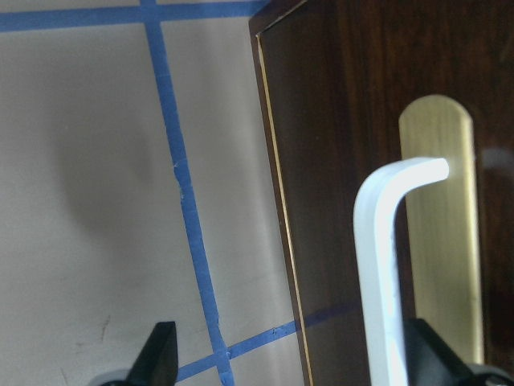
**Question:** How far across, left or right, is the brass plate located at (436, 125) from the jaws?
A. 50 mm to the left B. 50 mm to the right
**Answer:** B

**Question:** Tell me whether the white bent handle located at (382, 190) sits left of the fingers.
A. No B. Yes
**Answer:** A

